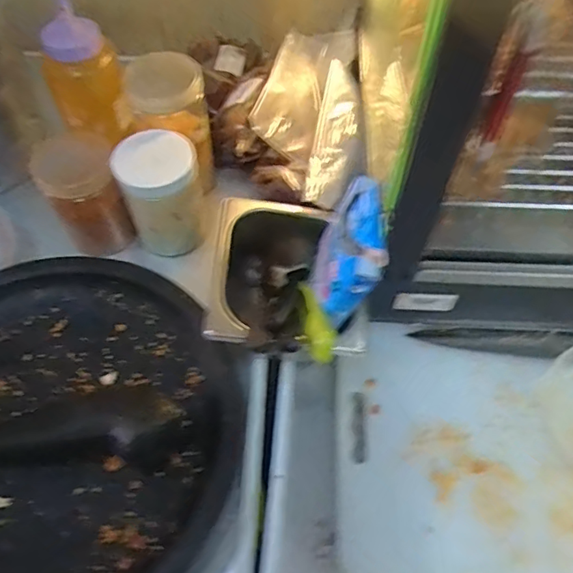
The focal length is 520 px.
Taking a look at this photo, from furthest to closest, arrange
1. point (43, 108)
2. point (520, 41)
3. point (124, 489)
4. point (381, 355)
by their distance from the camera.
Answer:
point (43, 108), point (381, 355), point (124, 489), point (520, 41)

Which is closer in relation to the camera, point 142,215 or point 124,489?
point 124,489

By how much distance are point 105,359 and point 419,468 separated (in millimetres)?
348

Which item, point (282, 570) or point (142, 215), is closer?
point (282, 570)

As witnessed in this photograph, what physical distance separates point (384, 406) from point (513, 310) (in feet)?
0.648

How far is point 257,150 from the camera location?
2.256 ft

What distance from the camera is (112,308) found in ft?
1.916

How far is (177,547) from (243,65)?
671mm

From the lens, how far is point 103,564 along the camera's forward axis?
445mm

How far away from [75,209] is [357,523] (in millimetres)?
464

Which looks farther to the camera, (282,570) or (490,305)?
(490,305)

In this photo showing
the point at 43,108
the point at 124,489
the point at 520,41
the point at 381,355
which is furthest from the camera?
the point at 43,108

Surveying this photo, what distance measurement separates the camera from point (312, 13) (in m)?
0.844

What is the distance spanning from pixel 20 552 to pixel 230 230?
362 mm

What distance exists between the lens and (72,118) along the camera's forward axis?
618 mm

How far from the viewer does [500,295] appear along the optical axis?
616 millimetres

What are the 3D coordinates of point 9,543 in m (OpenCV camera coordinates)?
(-0.246, 0.228, 0.463)

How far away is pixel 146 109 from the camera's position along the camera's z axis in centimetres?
64.9

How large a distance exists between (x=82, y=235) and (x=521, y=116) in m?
0.508

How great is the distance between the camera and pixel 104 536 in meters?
0.457

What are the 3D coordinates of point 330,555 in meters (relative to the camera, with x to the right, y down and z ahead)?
(0.042, 0.255, 0.494)

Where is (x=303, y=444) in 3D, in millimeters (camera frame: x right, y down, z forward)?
(18, 168, 554)

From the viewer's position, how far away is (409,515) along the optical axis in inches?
19.76
